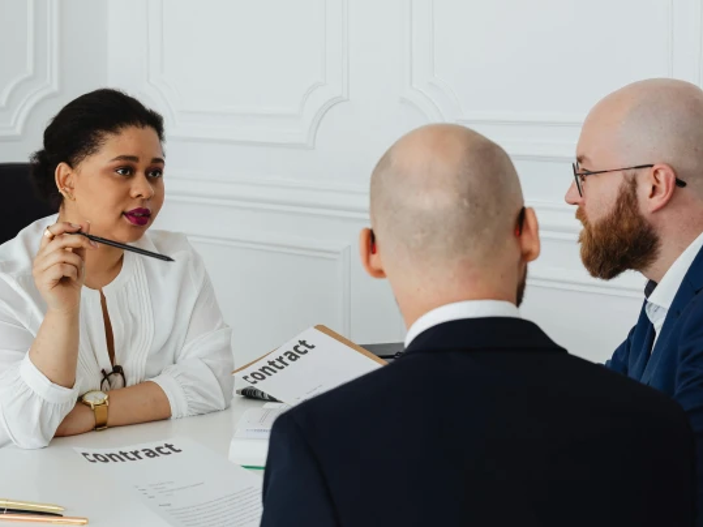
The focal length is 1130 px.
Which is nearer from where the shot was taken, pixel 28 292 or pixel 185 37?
pixel 28 292

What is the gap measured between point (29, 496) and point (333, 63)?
2107mm

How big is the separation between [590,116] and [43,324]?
1043 millimetres

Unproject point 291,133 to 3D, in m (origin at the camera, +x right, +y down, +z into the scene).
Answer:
(-0.19, -0.42, 3.68)

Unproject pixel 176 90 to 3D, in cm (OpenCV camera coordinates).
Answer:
(-62, -62, 405)

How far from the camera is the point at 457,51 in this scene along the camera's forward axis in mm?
3203

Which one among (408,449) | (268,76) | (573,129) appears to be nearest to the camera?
(408,449)

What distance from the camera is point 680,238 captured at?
1852mm

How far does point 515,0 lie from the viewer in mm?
3064

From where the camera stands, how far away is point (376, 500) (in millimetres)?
1002

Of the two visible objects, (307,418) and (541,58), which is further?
(541,58)

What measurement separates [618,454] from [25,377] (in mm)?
1274

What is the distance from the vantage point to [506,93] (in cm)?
310

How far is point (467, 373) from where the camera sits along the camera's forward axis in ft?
3.46

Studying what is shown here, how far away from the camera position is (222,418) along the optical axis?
2.20 metres

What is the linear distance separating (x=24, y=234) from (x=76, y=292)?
29 centimetres

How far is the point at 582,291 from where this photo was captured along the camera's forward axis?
301 centimetres

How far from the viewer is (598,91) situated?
2907 mm

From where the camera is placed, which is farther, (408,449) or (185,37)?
(185,37)

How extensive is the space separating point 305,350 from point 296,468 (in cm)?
117

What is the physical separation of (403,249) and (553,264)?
1968 millimetres

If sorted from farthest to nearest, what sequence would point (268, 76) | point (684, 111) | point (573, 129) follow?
point (268, 76) → point (573, 129) → point (684, 111)

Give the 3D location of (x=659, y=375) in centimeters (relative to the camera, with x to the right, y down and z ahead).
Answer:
(46, 17, 168)
